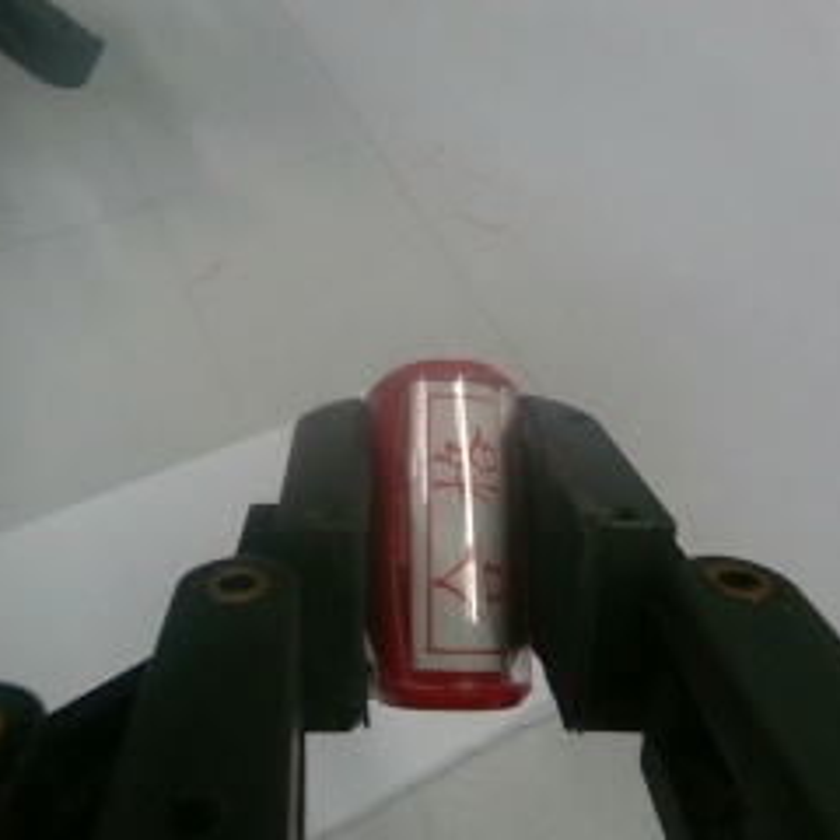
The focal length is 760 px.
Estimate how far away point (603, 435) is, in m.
0.094
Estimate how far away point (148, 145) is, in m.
0.299
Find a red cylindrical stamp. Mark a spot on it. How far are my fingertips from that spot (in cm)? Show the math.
Where the fingertips would meet: at (432, 477), depth ≈ 11.2 cm
Red cylindrical stamp: at (449, 628), depth ≈ 9.0 cm
Forward = object depth - fingertip depth = 9.0 - 11.2 = -2.2 cm
Right of the fingertips ≈ 0.0 cm
Down from the fingertips ≈ 1.6 cm
Distance = √(forward² + right² + down²) = √((-2.2)² + 0.0² + 1.6²) = 2.7 cm
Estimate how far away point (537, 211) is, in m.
0.289
